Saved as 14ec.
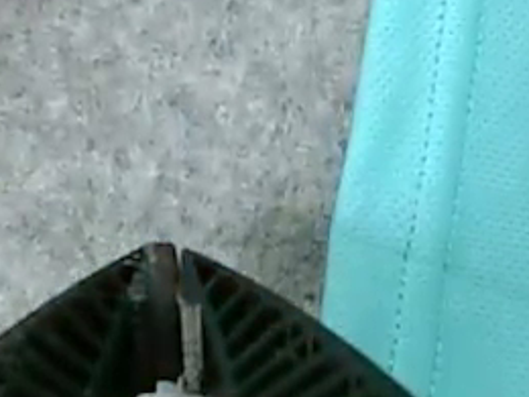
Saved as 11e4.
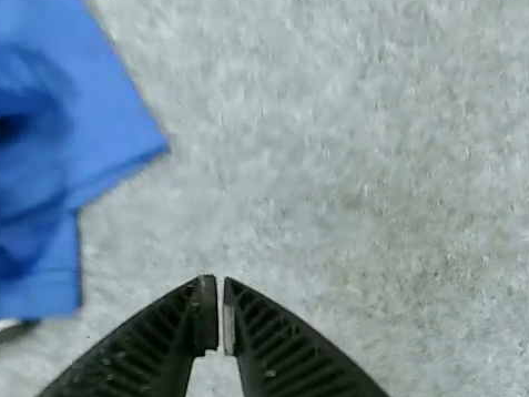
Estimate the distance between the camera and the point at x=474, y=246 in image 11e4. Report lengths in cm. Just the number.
25.2

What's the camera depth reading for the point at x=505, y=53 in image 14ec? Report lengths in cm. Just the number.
16.2

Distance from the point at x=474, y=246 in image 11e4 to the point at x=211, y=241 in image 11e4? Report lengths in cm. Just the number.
12.8

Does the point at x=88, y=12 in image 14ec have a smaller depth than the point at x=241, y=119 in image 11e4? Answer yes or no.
yes

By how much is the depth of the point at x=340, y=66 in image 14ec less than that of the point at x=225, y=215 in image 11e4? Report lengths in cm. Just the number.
7.4

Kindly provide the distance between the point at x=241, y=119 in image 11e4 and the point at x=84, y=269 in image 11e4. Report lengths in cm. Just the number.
10.0

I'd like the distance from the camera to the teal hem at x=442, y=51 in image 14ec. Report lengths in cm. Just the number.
16.1

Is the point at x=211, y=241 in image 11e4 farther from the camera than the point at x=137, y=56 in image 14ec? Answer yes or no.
yes

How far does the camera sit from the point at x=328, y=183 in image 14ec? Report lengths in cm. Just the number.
16.1

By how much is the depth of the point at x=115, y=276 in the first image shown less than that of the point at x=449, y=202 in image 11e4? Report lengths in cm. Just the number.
13.0

